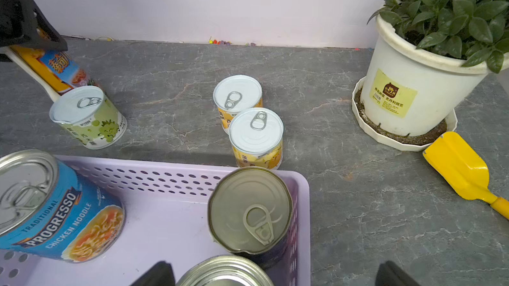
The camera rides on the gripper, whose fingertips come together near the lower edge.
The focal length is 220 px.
From the end effector fingertips to the blue-labelled silver-topped can seen at (250, 202) it is 98 mm.
To line up with the potted plant, the gripper must shift right.
Projected onto the approach axis, the distance from the fingertips to the potted plant comes to 176 mm.
